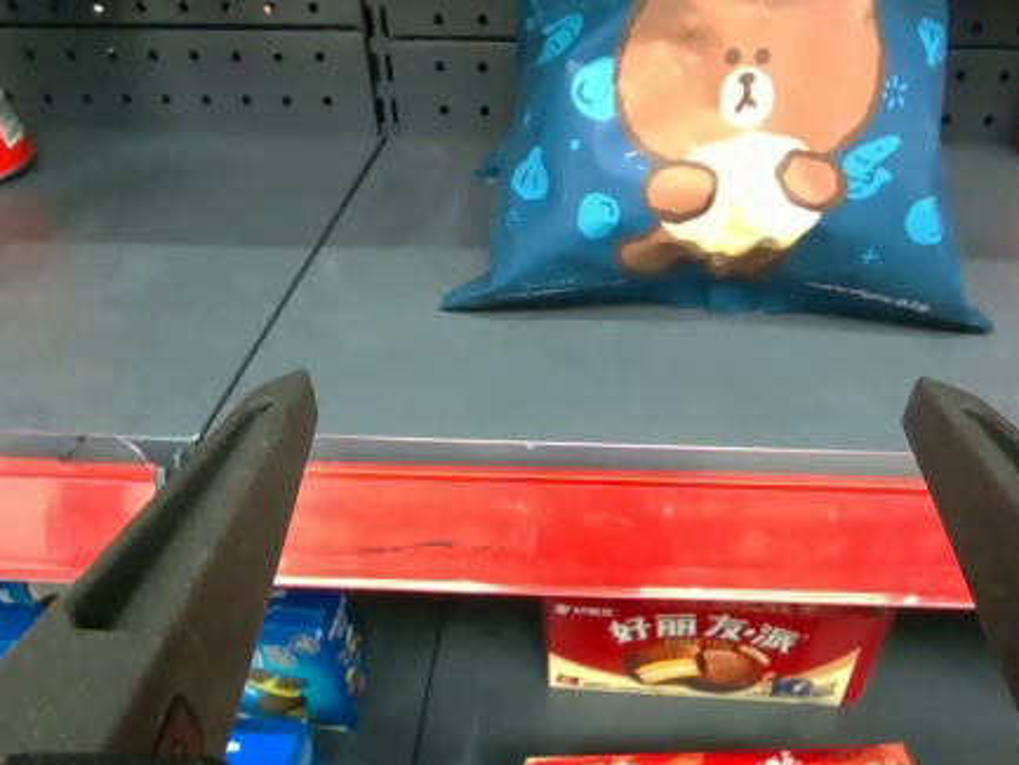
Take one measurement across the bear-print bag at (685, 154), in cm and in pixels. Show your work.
Actual size ≈ 16.4 cm
Edge pixels: (498, 147), (943, 164)
Apparent size = √((943 − 498)² + (164 − 147)²) = 445 px
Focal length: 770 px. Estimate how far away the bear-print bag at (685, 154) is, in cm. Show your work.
Distance from the camera = focal length × actual size / apparent size = 770 × 16.4 / 445 = 28.4 cm
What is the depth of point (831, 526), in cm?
24.4
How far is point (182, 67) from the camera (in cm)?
45.8
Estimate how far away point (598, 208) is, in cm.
28.0
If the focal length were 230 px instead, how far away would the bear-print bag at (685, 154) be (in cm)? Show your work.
Distance from the camera = focal length × actual size / apparent size = 230 × 16.4 / 445 = 8.5 cm
